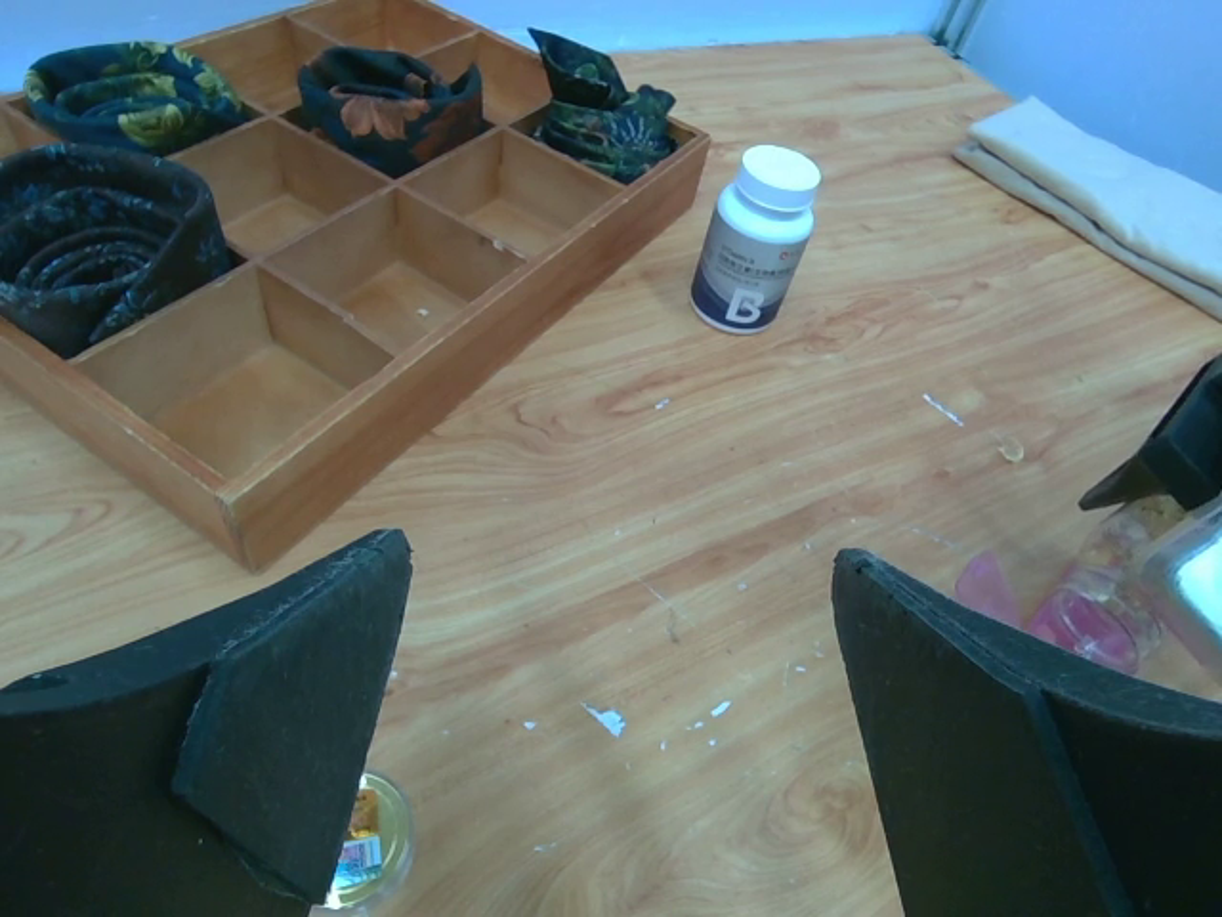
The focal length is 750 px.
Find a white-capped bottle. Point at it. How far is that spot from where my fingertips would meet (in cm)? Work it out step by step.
Where the fingertips would meet: at (619, 558), depth: about 14.9 cm
White-capped bottle: at (760, 228), depth: about 35.9 cm
Ahead = object depth - fingertip depth = 35.9 - 14.9 = 21.0 cm
Right of the fingertips: about 6.7 cm
Down from the fingertips: about -13.3 cm
Distance = sqrt(ahead^2 + right^2 + down^2) = sqrt(21.0^2 + 6.7^2 + (-13.3)^2) = 25.7 cm
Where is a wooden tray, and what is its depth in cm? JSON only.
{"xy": [252, 402], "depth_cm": 32.1}
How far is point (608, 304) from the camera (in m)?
0.407
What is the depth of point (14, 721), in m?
0.054
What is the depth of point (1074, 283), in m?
0.504
